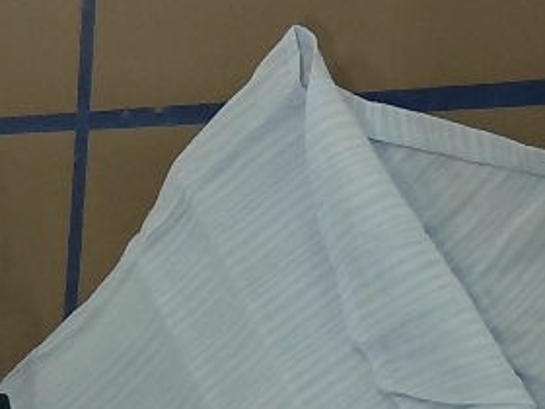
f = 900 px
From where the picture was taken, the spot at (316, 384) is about 38.3 centimetres away.
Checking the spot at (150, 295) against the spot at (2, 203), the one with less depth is the spot at (150, 295).
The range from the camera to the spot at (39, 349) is 48.2 centimetres.
